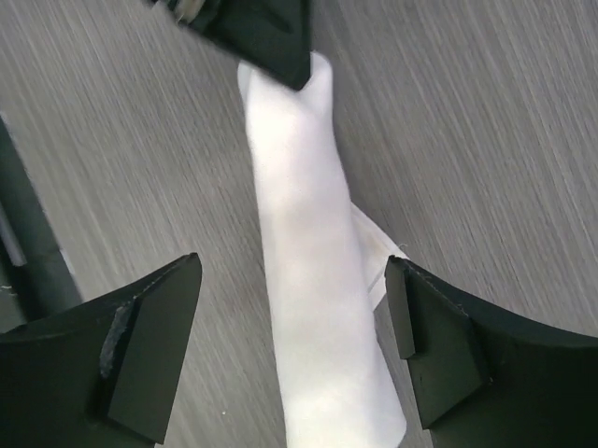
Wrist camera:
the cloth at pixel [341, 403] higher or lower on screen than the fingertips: Lower
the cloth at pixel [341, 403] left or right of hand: Right
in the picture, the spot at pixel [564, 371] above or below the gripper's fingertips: Below
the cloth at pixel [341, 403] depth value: 20.4 cm
